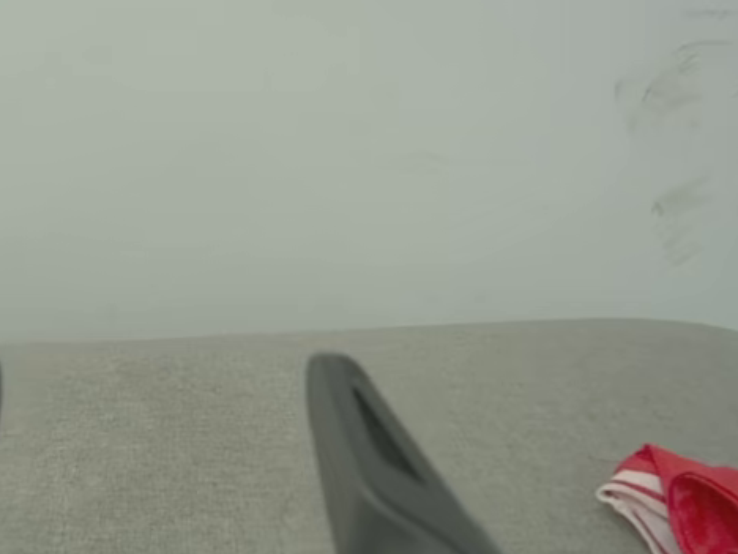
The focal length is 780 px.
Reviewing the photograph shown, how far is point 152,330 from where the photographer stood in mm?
695

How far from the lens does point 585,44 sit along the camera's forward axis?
2.217 ft

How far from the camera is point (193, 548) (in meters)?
0.296

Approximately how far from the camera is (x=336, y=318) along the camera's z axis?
71.8 cm

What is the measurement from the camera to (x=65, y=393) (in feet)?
1.353

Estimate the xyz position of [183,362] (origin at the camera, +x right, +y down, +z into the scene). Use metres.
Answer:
(-0.111, 0.051, 0.459)

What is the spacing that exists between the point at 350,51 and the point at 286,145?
8.8cm

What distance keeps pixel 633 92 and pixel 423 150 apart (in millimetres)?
164

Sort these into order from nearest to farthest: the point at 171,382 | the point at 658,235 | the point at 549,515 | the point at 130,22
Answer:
the point at 549,515 < the point at 171,382 < the point at 130,22 < the point at 658,235

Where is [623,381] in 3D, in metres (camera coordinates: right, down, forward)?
(0.133, 0.057, 0.467)

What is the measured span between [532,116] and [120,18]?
0.341 m

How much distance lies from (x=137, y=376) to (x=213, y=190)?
10.24 inches

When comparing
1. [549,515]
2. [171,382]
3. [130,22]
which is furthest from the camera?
[130,22]

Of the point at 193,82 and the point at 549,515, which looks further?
the point at 193,82

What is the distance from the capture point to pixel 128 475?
33.7cm

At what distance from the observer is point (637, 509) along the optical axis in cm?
34.1

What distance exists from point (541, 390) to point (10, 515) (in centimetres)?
28.3

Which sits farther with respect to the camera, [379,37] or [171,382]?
[379,37]

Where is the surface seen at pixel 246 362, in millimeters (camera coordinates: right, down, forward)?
(-72, 50, 463)

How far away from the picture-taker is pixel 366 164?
2.222 feet

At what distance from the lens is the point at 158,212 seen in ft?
2.160

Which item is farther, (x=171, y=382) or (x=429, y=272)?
(x=429, y=272)

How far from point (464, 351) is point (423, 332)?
35mm
